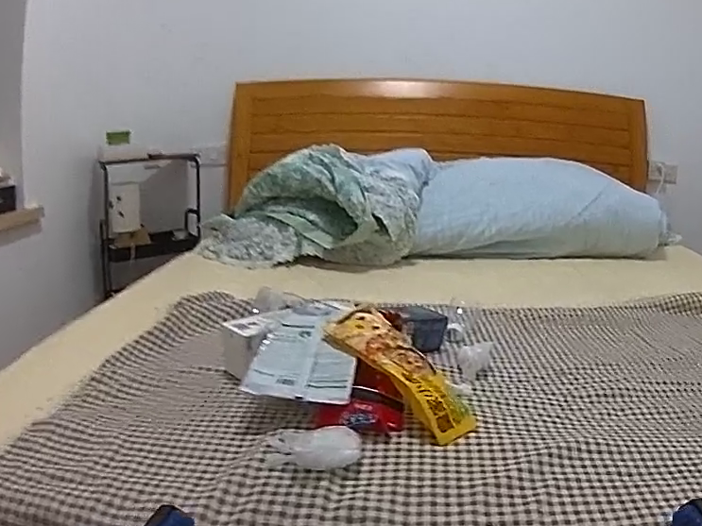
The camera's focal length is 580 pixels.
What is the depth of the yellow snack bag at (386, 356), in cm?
70.9
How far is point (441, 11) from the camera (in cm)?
208.2
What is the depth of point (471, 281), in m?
1.431
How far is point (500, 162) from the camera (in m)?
1.850
